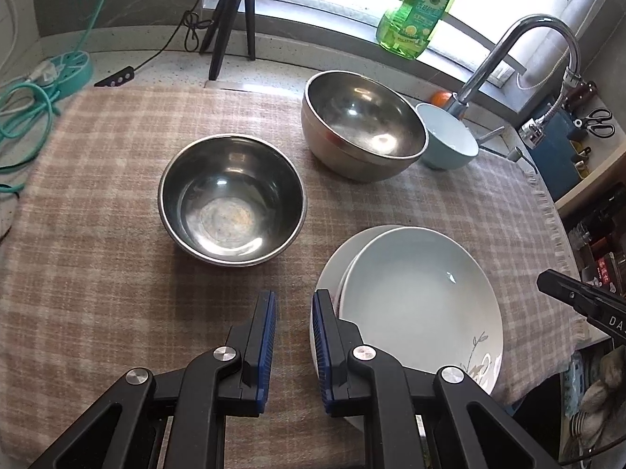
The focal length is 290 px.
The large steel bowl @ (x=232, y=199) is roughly 11 centimetres across.
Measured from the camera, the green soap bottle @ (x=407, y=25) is 40 centimetres away.
